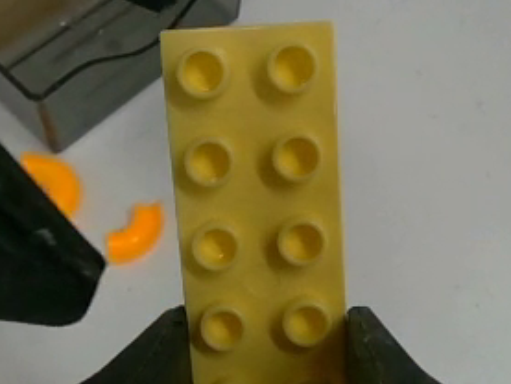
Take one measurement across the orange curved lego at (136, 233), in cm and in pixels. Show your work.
Actual size ≈ 4.1 cm
Edge pixels: (111, 261), (162, 207)
Size in pixels = √((162 − 111)² + (261 − 207)²) = 74 px
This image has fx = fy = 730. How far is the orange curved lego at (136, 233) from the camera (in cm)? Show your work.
Depth = focal length × actual size ÷ size in pixels = 730 × 4.1 ÷ 74 = 40.4 cm
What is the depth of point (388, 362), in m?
0.11
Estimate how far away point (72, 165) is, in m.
0.42
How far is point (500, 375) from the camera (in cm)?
40.5
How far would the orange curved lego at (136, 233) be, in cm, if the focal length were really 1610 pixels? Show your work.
Depth = focal length × actual size ÷ size in pixels = 1610 × 4.1 ÷ 74 = 89.2 cm
